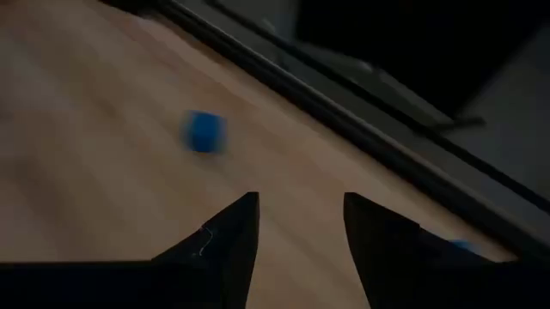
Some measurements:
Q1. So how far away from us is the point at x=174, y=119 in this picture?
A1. 32.4 cm.

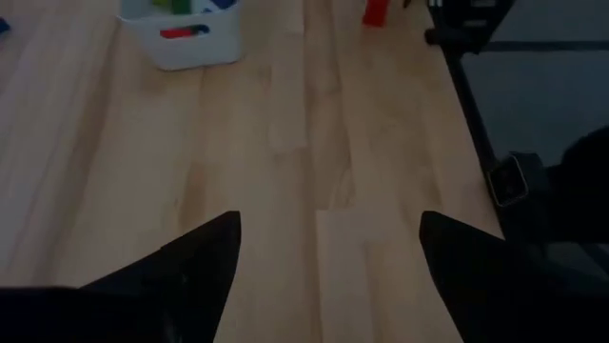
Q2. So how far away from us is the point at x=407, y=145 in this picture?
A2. 36.4 cm.

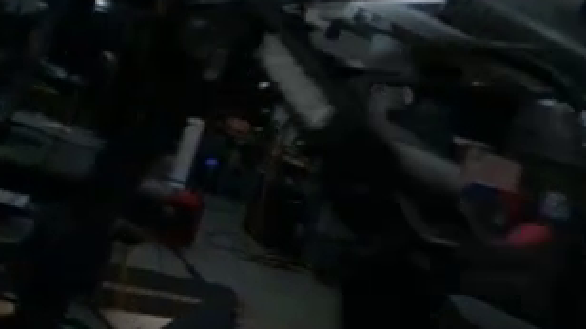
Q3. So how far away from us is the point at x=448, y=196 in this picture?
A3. 34.4 cm.

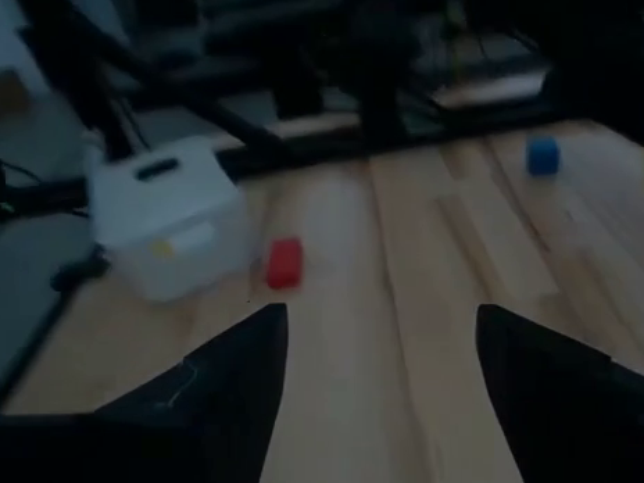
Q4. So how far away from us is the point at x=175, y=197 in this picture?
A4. 55.1 cm.

